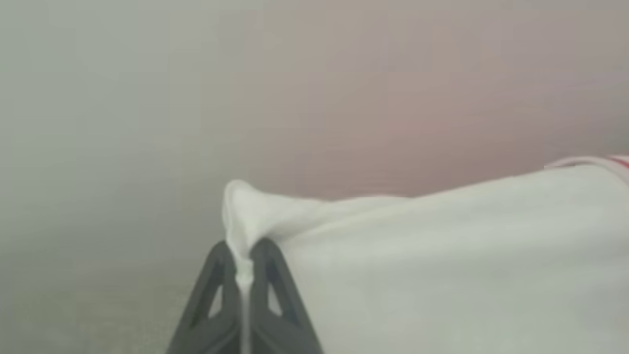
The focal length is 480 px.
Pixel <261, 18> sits 12.8 in from the camera.
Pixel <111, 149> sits 14.0 in from the camera.
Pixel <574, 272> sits 5.4 in from the camera.
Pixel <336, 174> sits 16.5 in from the camera.
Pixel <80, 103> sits 13.0 in from the camera.
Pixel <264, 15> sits 12.8 in from the camera.
